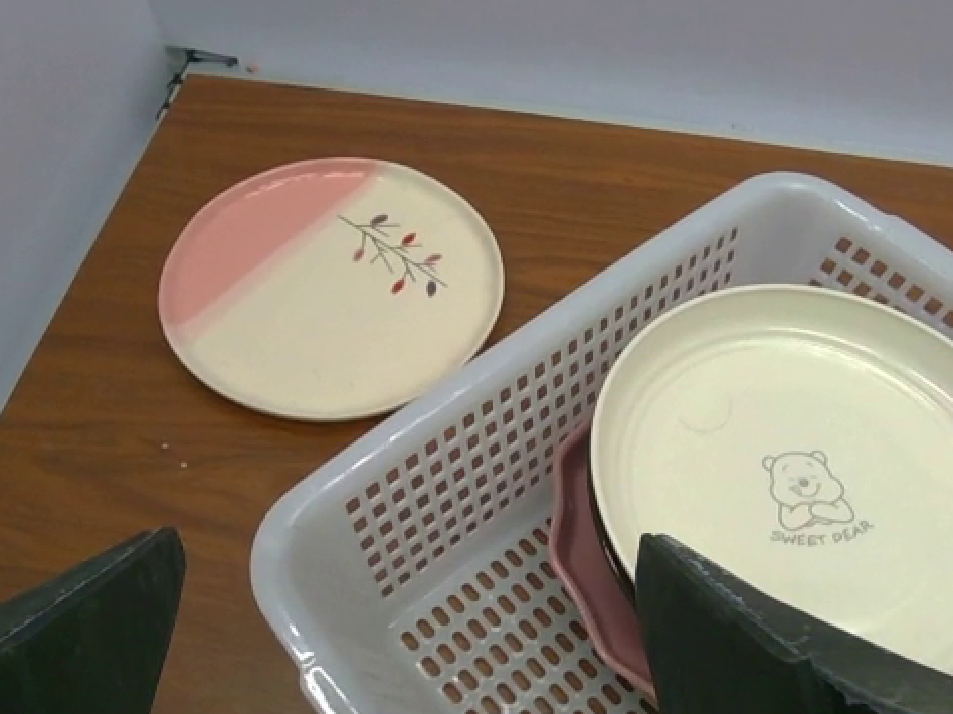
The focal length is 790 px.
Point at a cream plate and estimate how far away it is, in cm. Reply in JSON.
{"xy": [330, 286], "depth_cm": 48.3}
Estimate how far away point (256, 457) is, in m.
0.430
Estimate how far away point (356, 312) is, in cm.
47.3
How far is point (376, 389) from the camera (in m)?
0.444
